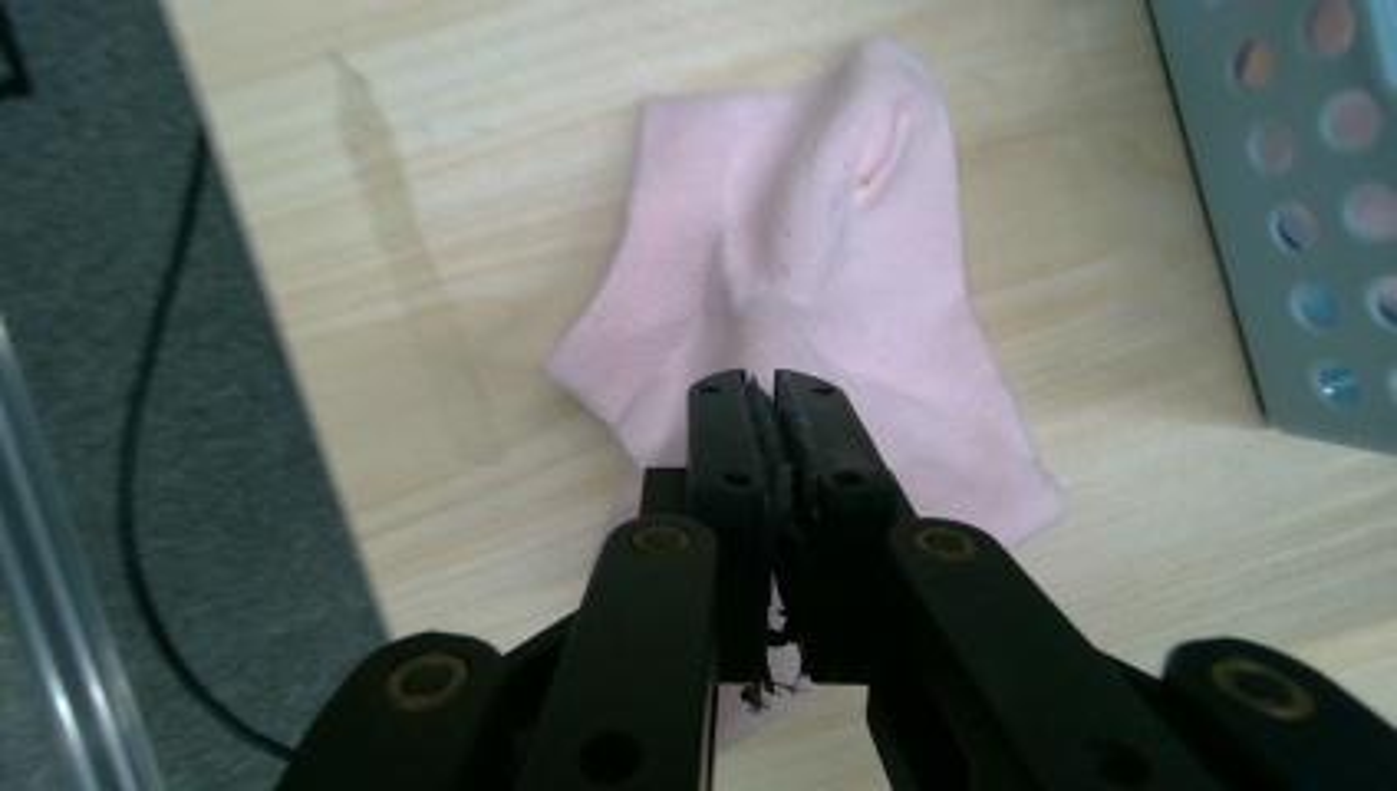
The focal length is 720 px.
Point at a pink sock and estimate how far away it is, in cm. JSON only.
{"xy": [789, 268], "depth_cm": 14.3}
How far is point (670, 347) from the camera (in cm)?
15.3
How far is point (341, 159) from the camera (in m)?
0.15
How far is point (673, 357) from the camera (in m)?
0.15
